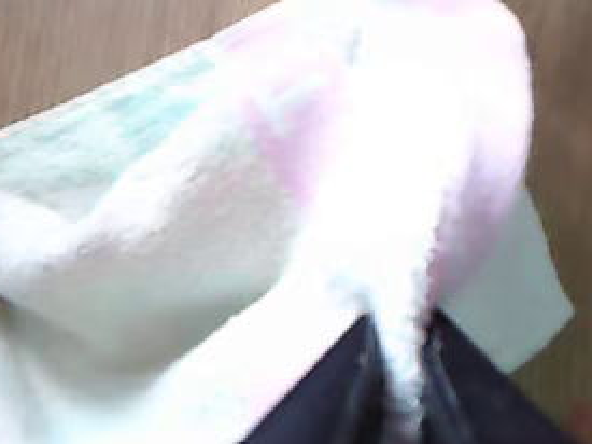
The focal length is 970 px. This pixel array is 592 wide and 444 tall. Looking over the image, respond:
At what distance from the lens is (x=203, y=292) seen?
263 mm

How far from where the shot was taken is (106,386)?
0.260 meters

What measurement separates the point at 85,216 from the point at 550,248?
130 mm

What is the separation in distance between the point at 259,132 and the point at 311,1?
0.046 metres

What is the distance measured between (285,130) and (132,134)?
0.150ft

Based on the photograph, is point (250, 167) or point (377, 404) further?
point (250, 167)

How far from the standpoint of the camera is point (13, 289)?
255mm

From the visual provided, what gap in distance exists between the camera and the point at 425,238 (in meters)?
0.132

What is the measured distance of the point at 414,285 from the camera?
128 millimetres

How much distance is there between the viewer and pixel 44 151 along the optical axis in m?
0.288

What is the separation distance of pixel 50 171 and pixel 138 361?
2.48 inches

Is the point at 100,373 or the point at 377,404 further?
the point at 100,373

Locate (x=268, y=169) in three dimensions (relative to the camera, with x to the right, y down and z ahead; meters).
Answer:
(-0.008, -0.015, 0.273)

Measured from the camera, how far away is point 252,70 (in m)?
0.286

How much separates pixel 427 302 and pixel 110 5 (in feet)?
0.677

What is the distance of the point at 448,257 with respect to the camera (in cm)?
13.2

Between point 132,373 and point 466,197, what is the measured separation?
5.87 inches

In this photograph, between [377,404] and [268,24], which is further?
[268,24]

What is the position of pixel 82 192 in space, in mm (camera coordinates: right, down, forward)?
(-61, -9, 284)

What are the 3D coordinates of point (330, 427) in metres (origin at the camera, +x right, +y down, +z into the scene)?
(0.004, 0.021, 0.100)

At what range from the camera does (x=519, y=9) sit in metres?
0.290
